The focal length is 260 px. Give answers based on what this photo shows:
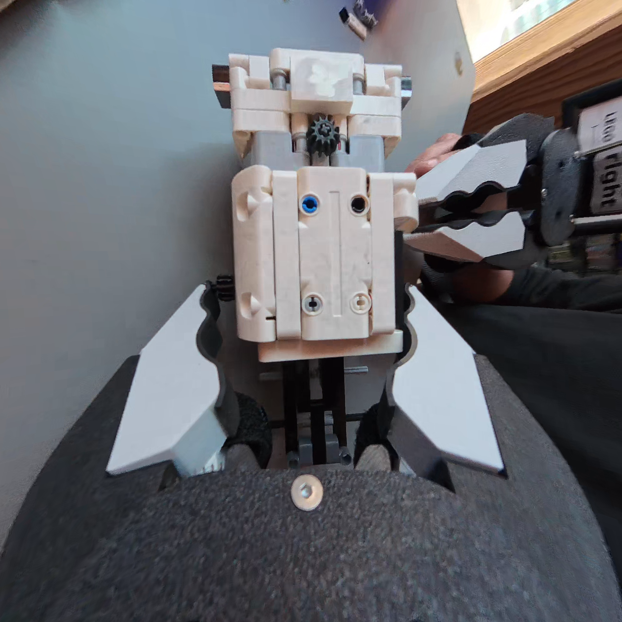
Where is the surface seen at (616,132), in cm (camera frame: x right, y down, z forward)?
(52.0, -30.4, 44.3)

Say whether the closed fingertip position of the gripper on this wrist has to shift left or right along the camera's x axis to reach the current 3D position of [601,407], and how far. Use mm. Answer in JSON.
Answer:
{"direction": "right", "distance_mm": 241}

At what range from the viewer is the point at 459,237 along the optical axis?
147 millimetres

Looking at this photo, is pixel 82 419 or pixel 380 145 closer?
pixel 82 419

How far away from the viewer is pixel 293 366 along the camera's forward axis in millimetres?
135

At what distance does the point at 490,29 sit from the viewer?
287.5 cm

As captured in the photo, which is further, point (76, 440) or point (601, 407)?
point (601, 407)

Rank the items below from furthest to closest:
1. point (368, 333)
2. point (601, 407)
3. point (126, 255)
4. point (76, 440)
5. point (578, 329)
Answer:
point (578, 329) → point (601, 407) → point (126, 255) → point (368, 333) → point (76, 440)

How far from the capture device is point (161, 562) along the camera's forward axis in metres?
0.041

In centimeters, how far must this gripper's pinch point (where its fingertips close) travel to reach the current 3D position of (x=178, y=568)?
12.6

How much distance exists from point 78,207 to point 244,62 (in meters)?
0.093

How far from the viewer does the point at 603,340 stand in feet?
0.795

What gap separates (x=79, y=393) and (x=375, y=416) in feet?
0.419

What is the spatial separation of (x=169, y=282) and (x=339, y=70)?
0.121 metres

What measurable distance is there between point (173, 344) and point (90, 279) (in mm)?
63

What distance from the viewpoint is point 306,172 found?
9.3cm

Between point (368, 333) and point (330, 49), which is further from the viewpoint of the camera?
point (330, 49)

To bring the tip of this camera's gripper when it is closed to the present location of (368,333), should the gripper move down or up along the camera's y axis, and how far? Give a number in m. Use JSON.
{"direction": "down", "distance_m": 0.022}

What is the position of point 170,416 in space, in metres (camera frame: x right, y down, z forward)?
(-0.036, 0.027, 0.067)

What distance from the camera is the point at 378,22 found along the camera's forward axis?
0.268 metres

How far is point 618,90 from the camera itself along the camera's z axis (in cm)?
43.0

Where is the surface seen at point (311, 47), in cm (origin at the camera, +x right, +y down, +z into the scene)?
(0.0, -20.8, 20.6)

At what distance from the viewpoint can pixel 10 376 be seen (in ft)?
0.333

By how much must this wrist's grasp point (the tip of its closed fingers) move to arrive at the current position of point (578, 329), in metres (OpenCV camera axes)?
(0.266, 0.033, 0.107)

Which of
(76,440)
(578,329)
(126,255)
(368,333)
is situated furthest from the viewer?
(578,329)

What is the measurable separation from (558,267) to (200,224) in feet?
17.285
